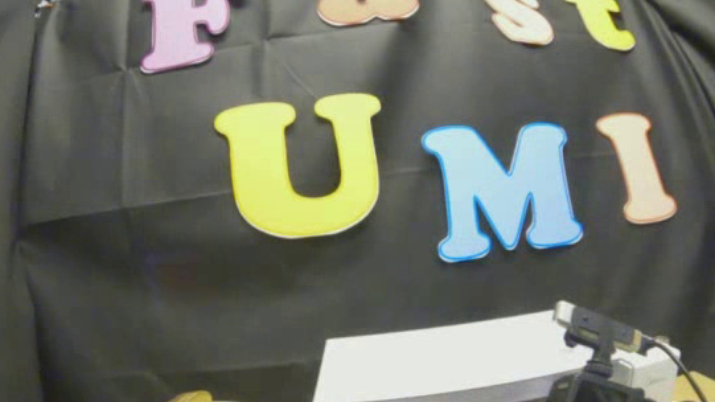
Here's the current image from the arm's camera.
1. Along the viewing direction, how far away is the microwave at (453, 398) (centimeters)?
38.1 cm
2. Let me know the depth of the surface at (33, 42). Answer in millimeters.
843 mm
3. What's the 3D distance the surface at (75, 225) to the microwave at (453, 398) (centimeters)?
79.0 cm
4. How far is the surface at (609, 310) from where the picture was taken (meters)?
0.854 m
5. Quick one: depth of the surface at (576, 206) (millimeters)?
912 mm
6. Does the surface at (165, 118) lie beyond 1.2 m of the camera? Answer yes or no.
No
